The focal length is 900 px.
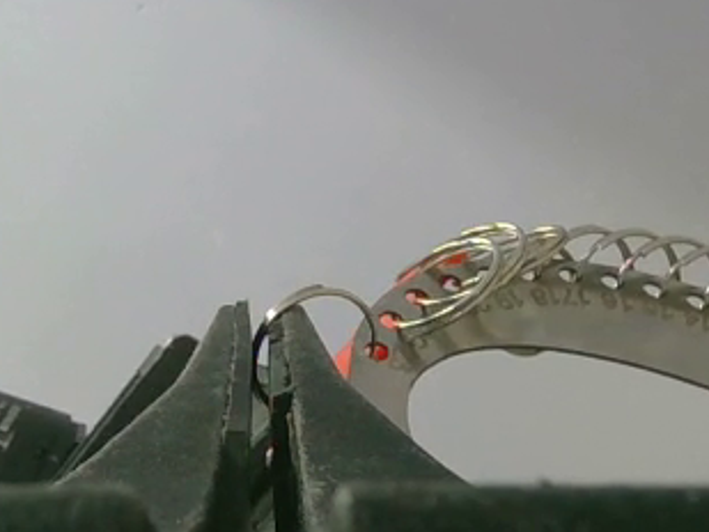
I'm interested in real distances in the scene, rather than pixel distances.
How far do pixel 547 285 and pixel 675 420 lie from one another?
689 mm

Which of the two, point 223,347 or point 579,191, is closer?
point 223,347

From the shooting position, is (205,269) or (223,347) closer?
(223,347)

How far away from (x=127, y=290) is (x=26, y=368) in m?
0.11

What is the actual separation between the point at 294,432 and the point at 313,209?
2.397 ft

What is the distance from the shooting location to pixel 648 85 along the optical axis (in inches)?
33.53

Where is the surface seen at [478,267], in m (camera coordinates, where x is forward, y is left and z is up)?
(0.176, -0.023, 0.000)

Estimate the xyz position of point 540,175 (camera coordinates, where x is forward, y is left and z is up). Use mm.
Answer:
(835, -168, 83)

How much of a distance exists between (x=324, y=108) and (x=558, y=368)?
0.31 metres

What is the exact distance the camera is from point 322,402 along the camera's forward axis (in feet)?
0.33

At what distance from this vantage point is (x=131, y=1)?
83.2 centimetres

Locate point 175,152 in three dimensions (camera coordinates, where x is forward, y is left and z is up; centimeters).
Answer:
(81.8, 16.5, 10.5)

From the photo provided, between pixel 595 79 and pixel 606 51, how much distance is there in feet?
0.10

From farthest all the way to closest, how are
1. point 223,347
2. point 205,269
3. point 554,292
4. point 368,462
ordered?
point 205,269
point 554,292
point 223,347
point 368,462

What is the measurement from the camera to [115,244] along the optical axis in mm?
804

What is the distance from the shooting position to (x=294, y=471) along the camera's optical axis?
8.2 centimetres

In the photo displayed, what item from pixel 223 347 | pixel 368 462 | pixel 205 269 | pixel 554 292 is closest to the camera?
pixel 368 462

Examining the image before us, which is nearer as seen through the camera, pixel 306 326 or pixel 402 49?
pixel 306 326

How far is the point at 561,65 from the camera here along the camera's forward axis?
84.9 cm

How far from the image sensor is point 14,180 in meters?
0.81

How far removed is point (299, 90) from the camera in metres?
0.83

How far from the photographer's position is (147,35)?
82.9cm

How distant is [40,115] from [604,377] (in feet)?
1.85
